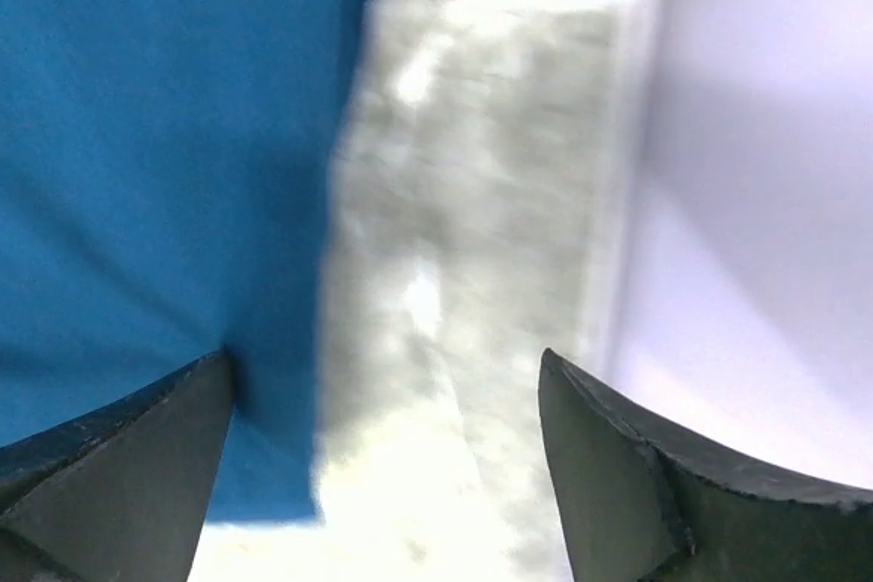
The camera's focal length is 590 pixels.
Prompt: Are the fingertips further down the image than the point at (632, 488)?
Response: no

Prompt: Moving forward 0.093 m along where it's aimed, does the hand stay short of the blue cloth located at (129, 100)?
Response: no

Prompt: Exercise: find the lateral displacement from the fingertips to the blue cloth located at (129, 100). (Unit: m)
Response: 0.06 m to the left

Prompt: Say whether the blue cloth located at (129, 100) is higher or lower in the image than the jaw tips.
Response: higher

